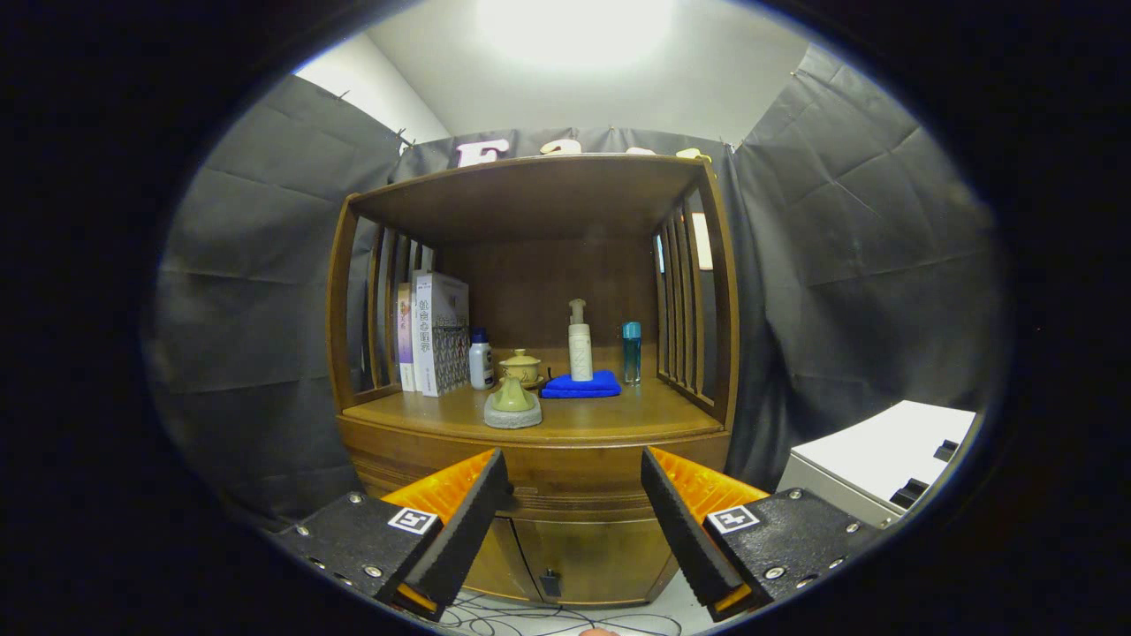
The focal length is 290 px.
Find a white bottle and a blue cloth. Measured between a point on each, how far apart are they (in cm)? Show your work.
White bottle: pixel (579, 329), depth ≈ 67.1 cm
Blue cloth: pixel (603, 387), depth ≈ 53.5 cm
Difference in the image plane ≈ 13.1 cm
Depth difference = 67.1 − 53.5 = 13.6 cm
Straight-line distance = √(difference in the image plane² + depth difference²) = √(13.1² + 13.6²) = 18.9 cm
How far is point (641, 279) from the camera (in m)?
0.747
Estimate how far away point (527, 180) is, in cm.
38.0
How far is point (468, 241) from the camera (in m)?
0.658
